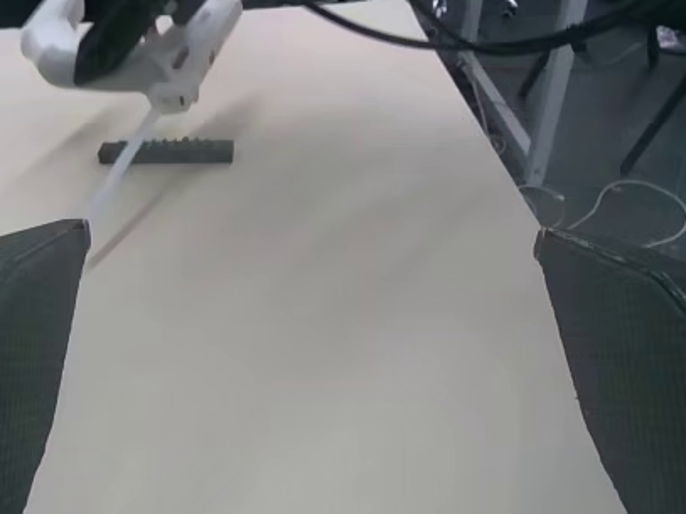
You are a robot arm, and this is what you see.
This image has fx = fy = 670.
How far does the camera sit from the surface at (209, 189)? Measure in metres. Approximately 0.43 m.
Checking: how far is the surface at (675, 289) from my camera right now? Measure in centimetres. Roughly 8 cm from the viewpoint.
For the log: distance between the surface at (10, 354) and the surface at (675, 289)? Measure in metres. Around 0.07 m, point to point.
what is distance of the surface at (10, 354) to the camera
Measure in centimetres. Maybe 7 cm.
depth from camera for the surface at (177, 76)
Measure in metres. I'd estimate 0.42 m.
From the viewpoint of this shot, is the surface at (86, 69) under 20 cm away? No.
